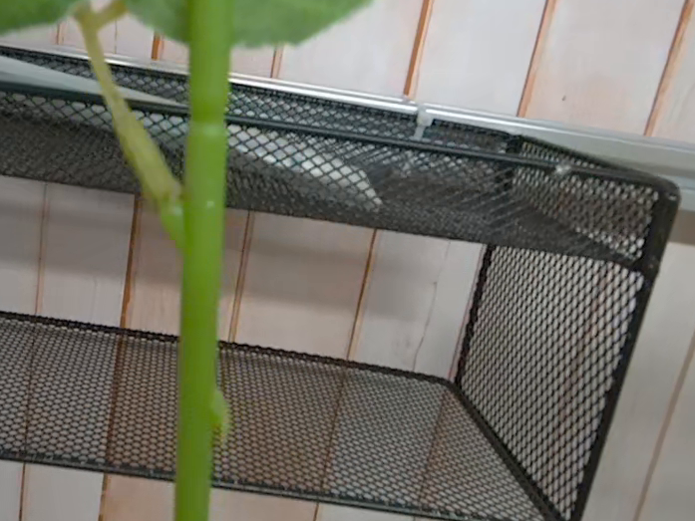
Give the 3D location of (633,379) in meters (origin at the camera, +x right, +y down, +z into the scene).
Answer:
(0.167, 0.065, 0.471)

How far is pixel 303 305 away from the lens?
1.336 ft

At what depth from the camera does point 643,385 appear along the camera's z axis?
1.553 ft

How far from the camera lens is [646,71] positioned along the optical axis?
0.407 meters

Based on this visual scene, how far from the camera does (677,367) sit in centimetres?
47.5

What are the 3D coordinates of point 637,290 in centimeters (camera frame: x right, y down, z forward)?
(9.5, 0.8, 26.1)

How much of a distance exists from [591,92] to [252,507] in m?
0.307

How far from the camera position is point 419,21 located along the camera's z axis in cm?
36.8

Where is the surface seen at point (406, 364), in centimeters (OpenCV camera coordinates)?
(3.0, 5.8, 43.5)

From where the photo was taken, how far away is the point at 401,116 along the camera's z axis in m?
0.330

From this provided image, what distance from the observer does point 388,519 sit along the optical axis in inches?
18.32

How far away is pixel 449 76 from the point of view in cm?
38.2

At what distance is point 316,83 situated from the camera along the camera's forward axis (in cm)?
36.5
